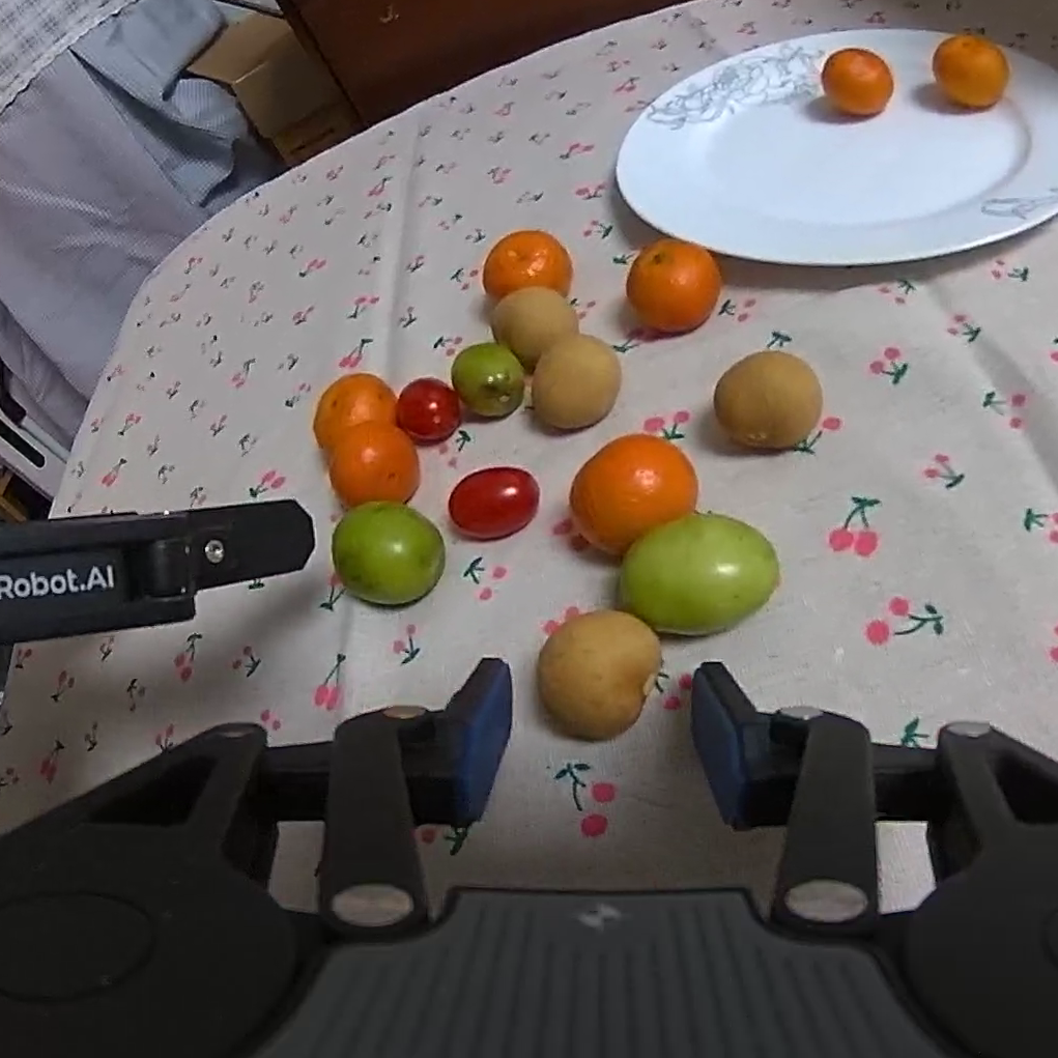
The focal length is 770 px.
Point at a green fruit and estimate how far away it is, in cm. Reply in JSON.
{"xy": [697, 574], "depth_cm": 16.8}
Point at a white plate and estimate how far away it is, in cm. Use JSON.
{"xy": [738, 162], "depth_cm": 29.5}
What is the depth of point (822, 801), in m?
0.074
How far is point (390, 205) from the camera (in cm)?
38.6
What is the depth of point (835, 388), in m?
0.211
